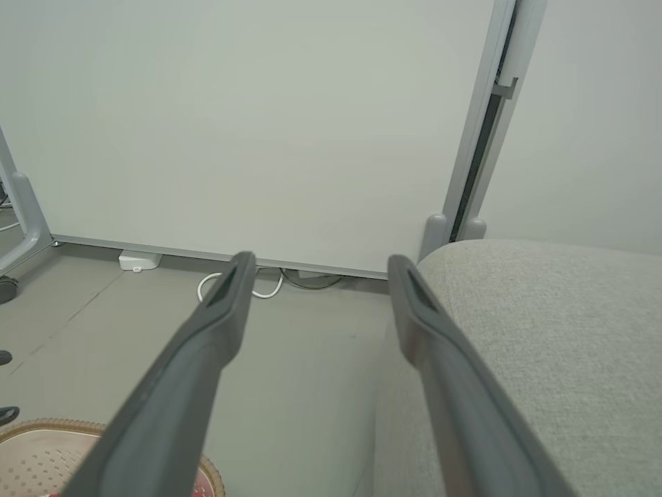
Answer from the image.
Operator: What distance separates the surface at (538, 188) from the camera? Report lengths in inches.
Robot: 25 in
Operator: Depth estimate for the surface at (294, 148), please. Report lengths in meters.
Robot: 0.65 m
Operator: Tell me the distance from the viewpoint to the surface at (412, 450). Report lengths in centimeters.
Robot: 25 cm
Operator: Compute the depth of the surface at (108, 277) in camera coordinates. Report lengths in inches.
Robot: 33 in
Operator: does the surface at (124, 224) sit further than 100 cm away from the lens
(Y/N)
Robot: N
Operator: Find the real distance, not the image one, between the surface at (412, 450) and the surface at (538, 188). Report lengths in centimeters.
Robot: 57 cm
